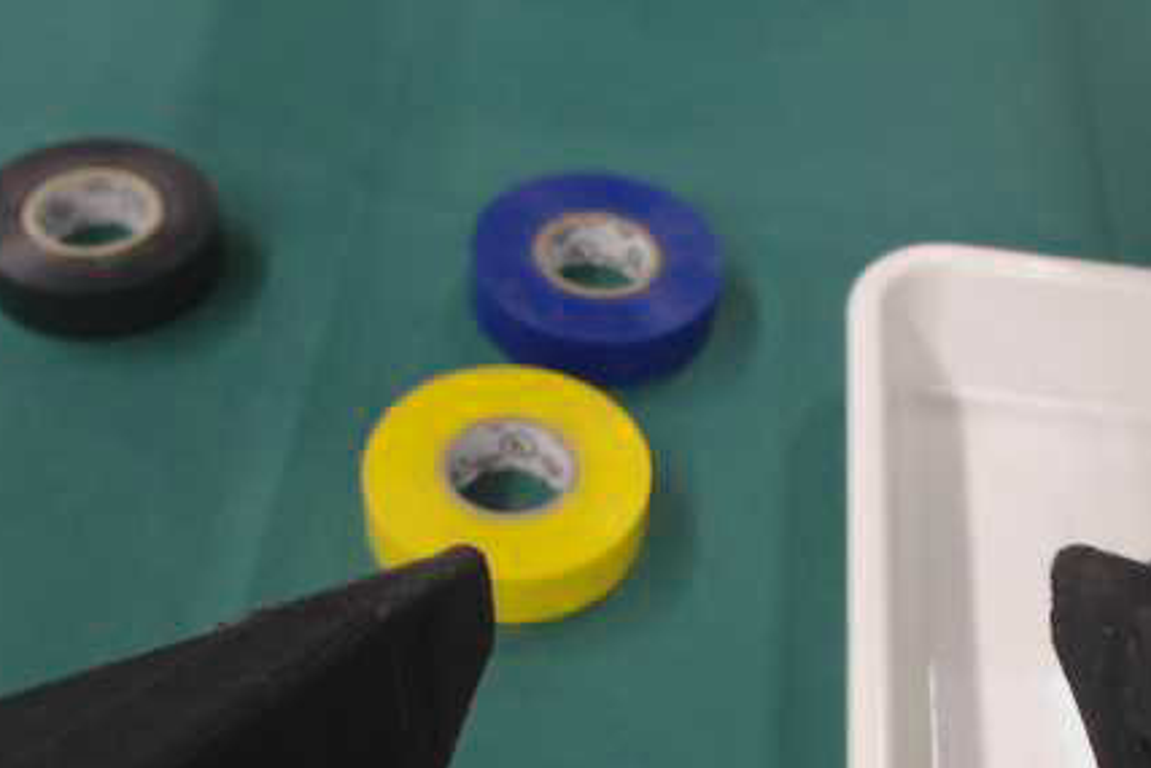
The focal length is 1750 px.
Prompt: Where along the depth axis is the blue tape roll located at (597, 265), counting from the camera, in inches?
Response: That's 20.6 in.

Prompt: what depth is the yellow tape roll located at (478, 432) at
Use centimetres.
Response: The camera is 45.3 cm from the yellow tape roll located at (478, 432).

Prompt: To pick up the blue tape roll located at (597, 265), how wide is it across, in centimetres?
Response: About 6.9 cm, judging by the image.

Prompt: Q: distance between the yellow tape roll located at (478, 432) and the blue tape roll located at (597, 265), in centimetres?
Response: ~9.2 cm

